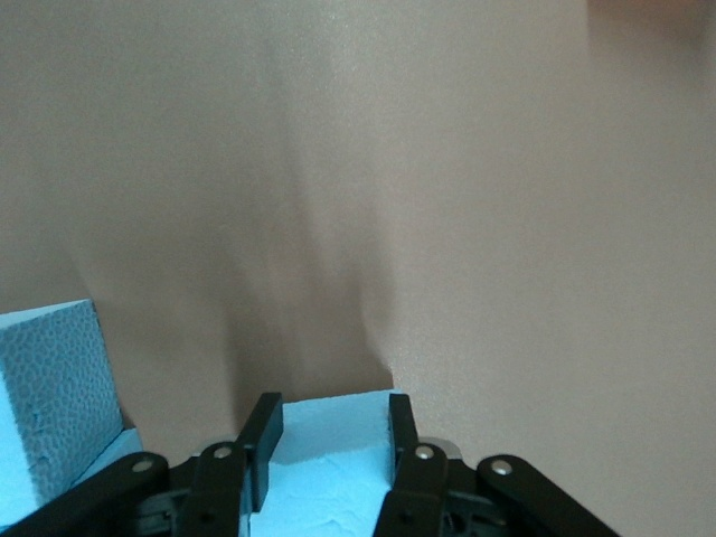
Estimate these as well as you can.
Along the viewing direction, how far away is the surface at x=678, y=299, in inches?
Approximately 8 in.
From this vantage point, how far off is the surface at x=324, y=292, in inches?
Approximately 8 in.
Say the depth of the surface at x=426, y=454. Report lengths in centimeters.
Approximately 12 cm.
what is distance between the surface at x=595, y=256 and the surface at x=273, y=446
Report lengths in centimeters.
Approximately 17 cm.
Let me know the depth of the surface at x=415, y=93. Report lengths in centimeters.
Approximately 19 cm.
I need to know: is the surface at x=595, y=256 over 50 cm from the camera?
No.
